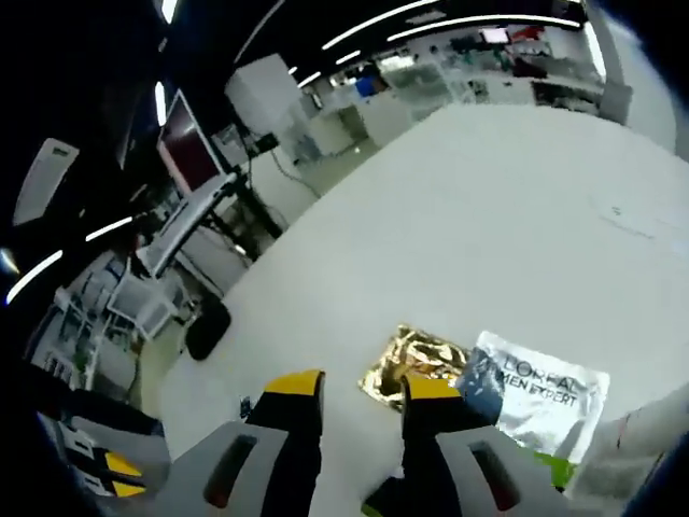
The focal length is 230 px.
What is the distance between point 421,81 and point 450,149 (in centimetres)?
141.1

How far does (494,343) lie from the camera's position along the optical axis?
0.453ft

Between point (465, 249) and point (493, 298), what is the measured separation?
0.063 meters

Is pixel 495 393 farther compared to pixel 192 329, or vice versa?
pixel 192 329

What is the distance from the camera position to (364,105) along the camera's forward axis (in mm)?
2040

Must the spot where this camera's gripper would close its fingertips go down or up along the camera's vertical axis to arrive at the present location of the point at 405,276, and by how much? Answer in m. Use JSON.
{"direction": "up", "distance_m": 0.049}

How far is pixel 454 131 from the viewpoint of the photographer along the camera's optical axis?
429 millimetres

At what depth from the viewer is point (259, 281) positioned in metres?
0.322

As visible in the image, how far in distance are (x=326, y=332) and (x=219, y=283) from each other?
164.5 centimetres

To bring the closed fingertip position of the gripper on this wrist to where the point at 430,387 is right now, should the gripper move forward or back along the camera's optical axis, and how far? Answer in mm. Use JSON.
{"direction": "back", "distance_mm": 36}

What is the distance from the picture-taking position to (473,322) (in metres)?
0.159

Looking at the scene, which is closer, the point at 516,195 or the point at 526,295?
the point at 526,295

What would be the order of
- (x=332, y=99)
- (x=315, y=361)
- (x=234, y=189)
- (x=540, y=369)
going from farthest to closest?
(x=332, y=99)
(x=234, y=189)
(x=315, y=361)
(x=540, y=369)

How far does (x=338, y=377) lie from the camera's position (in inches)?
6.87

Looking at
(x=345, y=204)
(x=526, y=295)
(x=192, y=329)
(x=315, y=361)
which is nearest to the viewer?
(x=526, y=295)

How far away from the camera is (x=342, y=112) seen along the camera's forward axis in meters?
2.729

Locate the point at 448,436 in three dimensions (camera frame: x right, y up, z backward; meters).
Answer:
(0.029, -0.055, -0.056)

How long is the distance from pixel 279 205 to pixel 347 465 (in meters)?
1.845

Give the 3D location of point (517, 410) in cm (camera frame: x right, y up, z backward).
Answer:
(10.2, -9.1, -9.9)

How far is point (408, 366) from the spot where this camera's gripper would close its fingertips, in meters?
0.042

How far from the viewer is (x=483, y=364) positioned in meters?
0.131

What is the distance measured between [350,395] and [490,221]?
221 millimetres

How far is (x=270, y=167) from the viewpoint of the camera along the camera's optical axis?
5.190 feet

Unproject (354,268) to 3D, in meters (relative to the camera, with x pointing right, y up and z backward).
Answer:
(-0.005, 0.001, -0.255)

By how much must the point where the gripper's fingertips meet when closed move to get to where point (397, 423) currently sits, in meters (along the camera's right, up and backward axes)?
(0.015, -0.052, -0.004)

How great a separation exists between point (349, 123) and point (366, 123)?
2.623ft

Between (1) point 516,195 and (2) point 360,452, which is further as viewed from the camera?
(1) point 516,195
